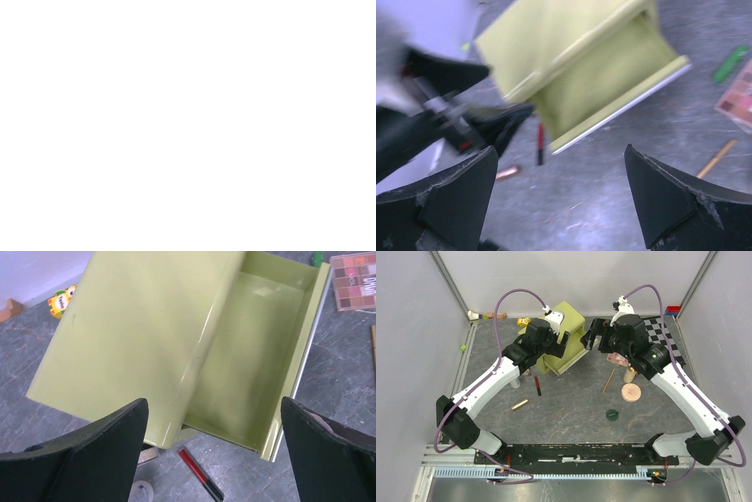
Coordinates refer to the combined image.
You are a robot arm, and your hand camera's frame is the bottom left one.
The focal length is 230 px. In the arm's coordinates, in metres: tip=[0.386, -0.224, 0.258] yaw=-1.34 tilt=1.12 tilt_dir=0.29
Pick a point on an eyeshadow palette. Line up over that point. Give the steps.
Eyeshadow palette: at (366, 287)
Spot straight below the gripper: (230, 415)
Error right in the image ~ 0.232 m
Error up in the image ~ 0.213 m
Image right, in the arm's axes = (cos(yaw), sin(yaw)) = (cos(-1.34), sin(-1.34)) = (0.229, -0.973)
Image up, in the arm's axes = (-sin(yaw), cos(yaw)) = (0.973, 0.229)
Move = error right * image right + error up * image up = 0.232 * (0.229, -0.973) + 0.213 * (0.973, 0.229) = (0.260, -0.177) m
Target = tip + move = (0.386, -0.224) + (0.260, -0.177) = (0.646, -0.401) m
Distance to move = sqrt(0.260**2 + (-0.177)**2) = 0.315 m
Already lined up (within 0.02 m)? 0.315 >= 0.02, so no
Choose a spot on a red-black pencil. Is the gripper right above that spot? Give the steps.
Red-black pencil: at (200, 473)
Spot straight below the gripper: (230, 415)
Error right in the image ~ -0.055 m
Error up in the image ~ -0.085 m
Image right, in the arm's axes = (cos(yaw), sin(yaw)) = (cos(-1.34), sin(-1.34)) = (0.229, -0.973)
Image up, in the arm's axes = (-sin(yaw), cos(yaw)) = (0.973, 0.229)
Move = error right * image right + error up * image up = -0.055 * (0.229, -0.973) + (-0.085) * (0.973, 0.229) = (-0.095, 0.034) m
Target = tip + move = (0.386, -0.224) + (-0.095, 0.034) = (0.291, -0.190) m
Distance to move = sqrt((-0.095)**2 + 0.034**2) = 0.101 m
Lined up (within 0.02 m)? 0.101 >= 0.02, so no
